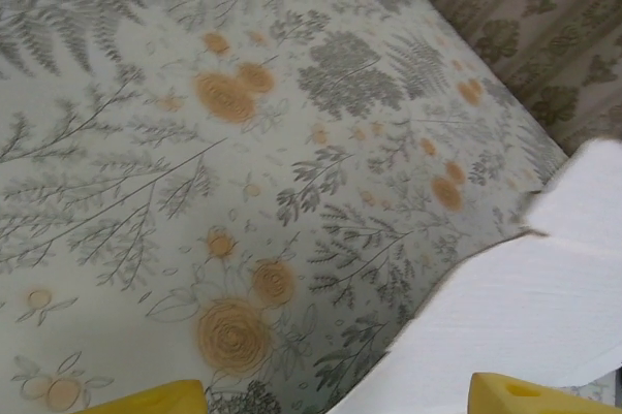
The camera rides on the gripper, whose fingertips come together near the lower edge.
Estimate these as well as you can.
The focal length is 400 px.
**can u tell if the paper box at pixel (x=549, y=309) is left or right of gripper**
The paper box at pixel (x=549, y=309) is positioned to the gripper's right.

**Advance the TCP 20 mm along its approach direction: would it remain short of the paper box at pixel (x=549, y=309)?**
yes

